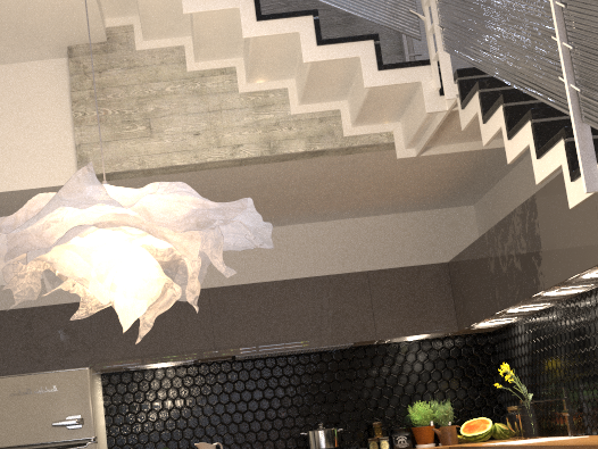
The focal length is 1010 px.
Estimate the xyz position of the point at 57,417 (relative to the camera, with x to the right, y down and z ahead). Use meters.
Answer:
(-1.69, 1.36, 6.89)

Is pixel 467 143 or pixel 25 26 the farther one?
pixel 467 143

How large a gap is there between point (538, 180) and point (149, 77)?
9.20ft

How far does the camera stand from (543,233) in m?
5.65

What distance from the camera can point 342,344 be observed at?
758 cm

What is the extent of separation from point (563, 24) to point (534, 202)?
229cm

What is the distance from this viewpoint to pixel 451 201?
7.99 meters

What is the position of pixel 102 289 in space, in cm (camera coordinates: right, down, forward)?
(-64, 21, 325)

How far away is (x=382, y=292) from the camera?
25.1 ft

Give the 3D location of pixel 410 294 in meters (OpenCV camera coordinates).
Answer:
(0.83, 0.53, 7.66)

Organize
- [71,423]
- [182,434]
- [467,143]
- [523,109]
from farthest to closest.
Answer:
[182,434] > [71,423] > [467,143] > [523,109]

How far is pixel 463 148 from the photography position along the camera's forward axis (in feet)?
20.1

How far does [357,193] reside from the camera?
24.0ft

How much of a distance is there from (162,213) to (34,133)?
3148 mm

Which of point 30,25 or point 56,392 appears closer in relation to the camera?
point 30,25

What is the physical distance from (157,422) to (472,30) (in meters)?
4.29

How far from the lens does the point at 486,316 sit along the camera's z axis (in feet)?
22.6

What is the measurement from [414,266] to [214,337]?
1598 mm

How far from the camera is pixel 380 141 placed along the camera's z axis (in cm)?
611

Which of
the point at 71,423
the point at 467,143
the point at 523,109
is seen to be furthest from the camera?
the point at 71,423

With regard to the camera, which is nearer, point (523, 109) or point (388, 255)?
point (523, 109)

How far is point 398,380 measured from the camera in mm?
7856

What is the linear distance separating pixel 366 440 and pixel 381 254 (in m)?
1.46
